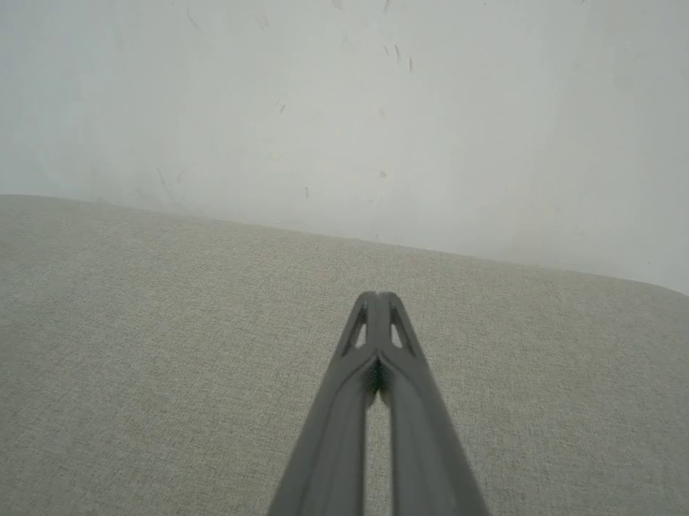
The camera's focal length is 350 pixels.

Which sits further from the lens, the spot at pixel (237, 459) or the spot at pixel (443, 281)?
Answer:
spot at pixel (443, 281)
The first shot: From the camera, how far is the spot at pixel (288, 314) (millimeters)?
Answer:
314
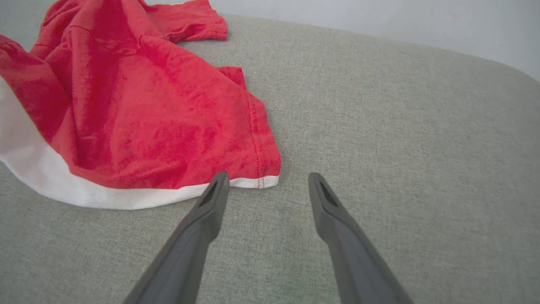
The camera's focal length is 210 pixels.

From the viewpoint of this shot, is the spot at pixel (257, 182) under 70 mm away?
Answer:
No.
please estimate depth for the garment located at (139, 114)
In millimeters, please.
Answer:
177
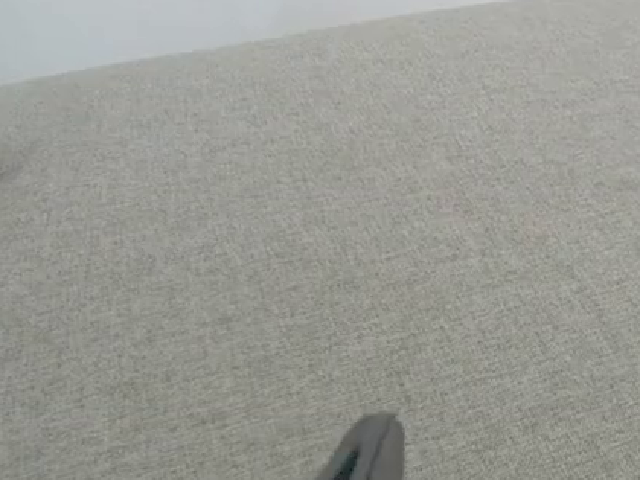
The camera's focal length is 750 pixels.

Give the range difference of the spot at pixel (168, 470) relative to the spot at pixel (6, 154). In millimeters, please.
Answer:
-149
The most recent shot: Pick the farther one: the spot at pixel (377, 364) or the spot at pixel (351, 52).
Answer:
spot at pixel (351, 52)
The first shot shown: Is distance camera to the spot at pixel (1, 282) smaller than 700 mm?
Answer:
Yes.
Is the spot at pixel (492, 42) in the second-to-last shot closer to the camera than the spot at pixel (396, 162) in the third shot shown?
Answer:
No.
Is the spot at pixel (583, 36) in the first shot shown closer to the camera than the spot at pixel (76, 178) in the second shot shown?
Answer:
No.
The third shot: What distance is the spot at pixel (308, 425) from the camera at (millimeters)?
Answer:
198
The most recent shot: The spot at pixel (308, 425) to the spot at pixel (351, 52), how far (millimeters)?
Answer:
245
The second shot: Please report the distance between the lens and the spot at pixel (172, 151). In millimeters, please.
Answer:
161
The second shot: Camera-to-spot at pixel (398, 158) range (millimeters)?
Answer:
181
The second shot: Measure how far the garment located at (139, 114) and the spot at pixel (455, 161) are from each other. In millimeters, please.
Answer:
284
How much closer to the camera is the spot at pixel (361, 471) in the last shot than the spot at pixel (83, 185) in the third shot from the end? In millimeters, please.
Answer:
620
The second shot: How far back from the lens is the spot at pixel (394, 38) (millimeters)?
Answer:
407
